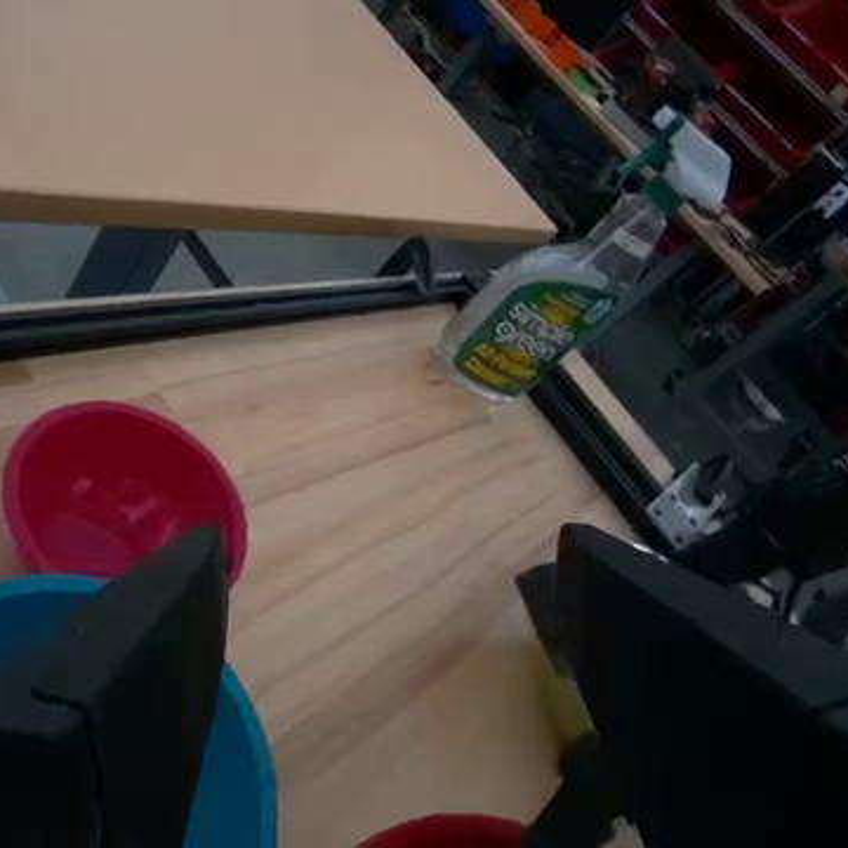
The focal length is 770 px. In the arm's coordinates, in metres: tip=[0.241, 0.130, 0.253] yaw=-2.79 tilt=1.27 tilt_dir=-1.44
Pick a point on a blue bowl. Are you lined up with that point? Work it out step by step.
Blue bowl: at (5, 615)
Going straight down, the gripper lands: below the image
Offset right in the image ≈ -0.025 m
Offset up in the image ≈ 0.094 m
Image right, in the arm's axes = (cos(yaw), sin(yaw)) = (cos(-2.79), sin(-2.79)) = (-0.939, -0.344)
Image up, in the arm's axes = (-sin(yaw), cos(yaw)) = (0.344, -0.939)
Move = offset right × image right + offset up × image up = -0.025 × (-0.939, -0.344) + 0.094 × (0.344, -0.939) = (0.056, -0.080) m
Target = tip + move = (0.241, 0.130) + (0.056, -0.080) = (0.297, 0.050) m
Length of the move = √(0.056² + (-0.080)²) = 0.098 m
Lined up (within 0.02 m)? 0.098 ≥ 0.02, so no
